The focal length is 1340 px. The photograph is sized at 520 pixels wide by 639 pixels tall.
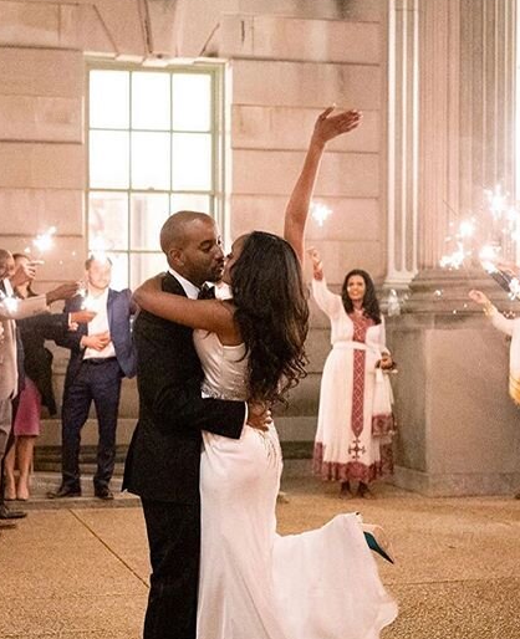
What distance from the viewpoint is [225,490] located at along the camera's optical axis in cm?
489

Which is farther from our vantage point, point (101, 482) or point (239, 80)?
point (239, 80)

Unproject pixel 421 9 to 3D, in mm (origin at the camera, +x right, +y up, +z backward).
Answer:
(1530, 2948, -12753)

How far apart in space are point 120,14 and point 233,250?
8.40 metres

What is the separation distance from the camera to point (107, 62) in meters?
13.1

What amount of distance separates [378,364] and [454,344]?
28.0 inches

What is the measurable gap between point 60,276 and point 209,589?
7989 mm

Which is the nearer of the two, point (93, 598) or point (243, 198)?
point (93, 598)

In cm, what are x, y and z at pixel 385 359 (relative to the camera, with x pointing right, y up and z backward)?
(107, -35, -1157)

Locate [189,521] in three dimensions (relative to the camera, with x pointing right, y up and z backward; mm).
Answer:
(-256, -736, -4906)

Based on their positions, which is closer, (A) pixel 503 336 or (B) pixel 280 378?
(B) pixel 280 378

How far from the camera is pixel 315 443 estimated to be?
1187 cm

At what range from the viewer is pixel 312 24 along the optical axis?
1328 cm

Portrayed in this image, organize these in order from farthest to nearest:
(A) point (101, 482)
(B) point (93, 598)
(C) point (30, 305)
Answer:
(A) point (101, 482) → (C) point (30, 305) → (B) point (93, 598)

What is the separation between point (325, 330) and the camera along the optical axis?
1316 cm

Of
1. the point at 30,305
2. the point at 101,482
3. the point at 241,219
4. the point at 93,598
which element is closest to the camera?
the point at 93,598

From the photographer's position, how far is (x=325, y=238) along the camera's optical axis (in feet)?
43.4

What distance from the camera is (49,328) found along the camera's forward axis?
11.2 meters

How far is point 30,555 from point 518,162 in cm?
858

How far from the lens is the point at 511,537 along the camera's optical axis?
949 cm

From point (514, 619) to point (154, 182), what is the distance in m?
7.33

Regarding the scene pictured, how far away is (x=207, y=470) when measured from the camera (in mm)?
4915

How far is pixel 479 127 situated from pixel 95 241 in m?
3.84
